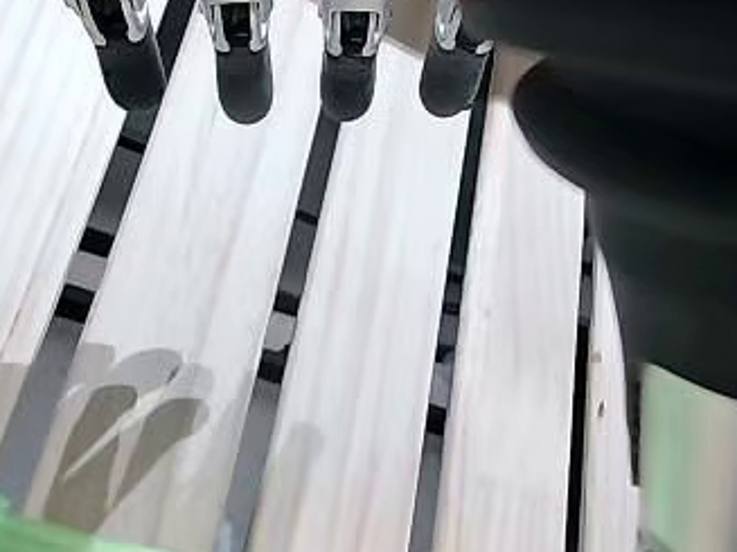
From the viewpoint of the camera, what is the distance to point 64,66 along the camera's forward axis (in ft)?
0.817

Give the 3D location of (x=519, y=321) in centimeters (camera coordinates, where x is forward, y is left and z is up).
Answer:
(33.7, -6.9, -2.1)

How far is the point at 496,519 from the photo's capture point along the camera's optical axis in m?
0.302

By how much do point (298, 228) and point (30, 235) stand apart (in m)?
0.103

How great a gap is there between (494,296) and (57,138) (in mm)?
200

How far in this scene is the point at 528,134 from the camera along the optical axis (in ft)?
0.211

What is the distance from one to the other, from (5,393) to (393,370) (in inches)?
5.81

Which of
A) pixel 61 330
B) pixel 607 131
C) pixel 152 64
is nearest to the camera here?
pixel 607 131

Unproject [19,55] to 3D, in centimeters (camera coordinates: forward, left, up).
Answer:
(24.1, 12.6, 7.9)

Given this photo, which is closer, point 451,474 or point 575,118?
point 575,118

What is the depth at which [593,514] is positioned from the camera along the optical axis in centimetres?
32.9

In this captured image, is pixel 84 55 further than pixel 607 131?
Yes

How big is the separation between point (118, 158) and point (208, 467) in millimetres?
116

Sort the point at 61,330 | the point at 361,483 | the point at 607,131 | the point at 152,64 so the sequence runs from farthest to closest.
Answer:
the point at 361,483 → the point at 61,330 → the point at 152,64 → the point at 607,131

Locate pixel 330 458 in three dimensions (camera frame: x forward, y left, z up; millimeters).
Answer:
(268, 15, -69)

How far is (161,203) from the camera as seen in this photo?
0.842 feet

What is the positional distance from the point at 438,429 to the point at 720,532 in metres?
0.234

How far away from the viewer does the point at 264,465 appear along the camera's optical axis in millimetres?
253

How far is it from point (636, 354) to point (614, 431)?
0.996ft

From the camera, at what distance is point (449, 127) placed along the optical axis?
1.128 feet

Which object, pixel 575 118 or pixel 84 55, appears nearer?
pixel 575 118

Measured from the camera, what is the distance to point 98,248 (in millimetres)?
240

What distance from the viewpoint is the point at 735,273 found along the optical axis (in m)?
0.052
